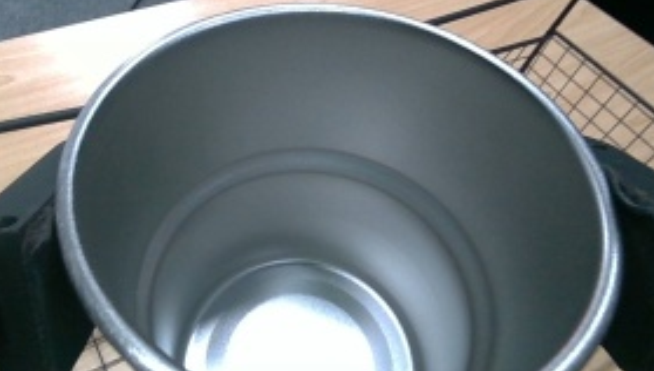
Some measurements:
The depth at the spot at [484, 137] is 0.094 m.
The spot at [296, 289] sits 0.120 m from the camera.
When the spot at [50, 99] and the spot at [620, 99] are compared by camera distance, the farther is the spot at [620, 99].
